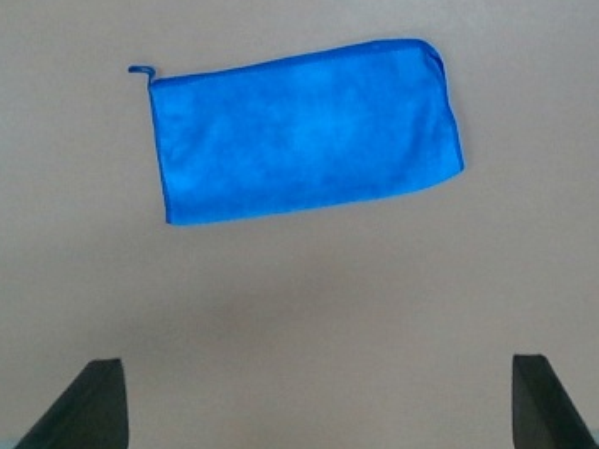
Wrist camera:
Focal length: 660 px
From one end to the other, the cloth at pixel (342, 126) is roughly twelve inches.
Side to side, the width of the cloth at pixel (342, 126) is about six inches.
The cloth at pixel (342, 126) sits twenty-six inches from the camera.
